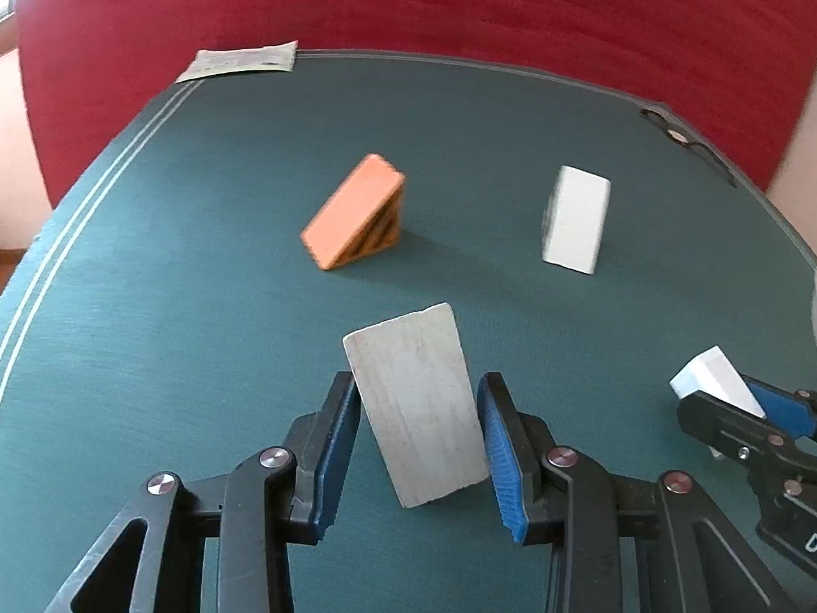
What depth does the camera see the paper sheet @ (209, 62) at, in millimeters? About 390 mm from the camera.
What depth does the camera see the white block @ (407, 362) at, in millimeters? Close to 96 mm.
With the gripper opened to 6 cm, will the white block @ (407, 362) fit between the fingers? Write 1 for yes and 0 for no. 1
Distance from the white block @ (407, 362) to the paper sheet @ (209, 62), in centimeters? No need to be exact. Somewhere around 49 cm.
